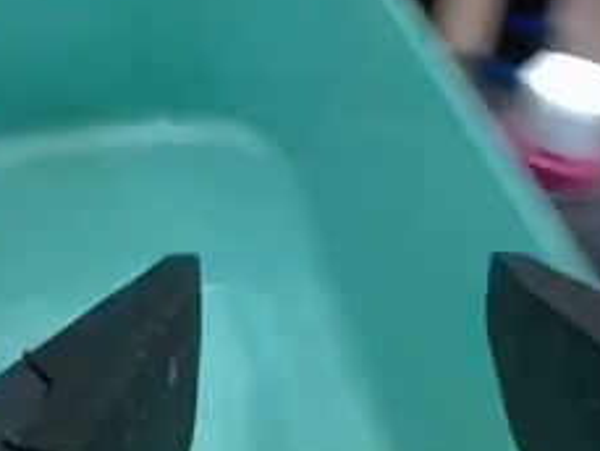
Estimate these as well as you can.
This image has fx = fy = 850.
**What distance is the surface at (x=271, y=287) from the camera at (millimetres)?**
332 millimetres

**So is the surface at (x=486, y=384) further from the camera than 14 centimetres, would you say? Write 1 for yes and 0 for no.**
1

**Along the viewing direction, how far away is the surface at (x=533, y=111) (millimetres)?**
274 millimetres

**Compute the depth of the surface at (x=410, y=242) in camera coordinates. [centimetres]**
27.1 centimetres

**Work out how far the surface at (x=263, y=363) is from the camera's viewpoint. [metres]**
0.310 metres

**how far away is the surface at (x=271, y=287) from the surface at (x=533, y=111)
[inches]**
4.7 inches

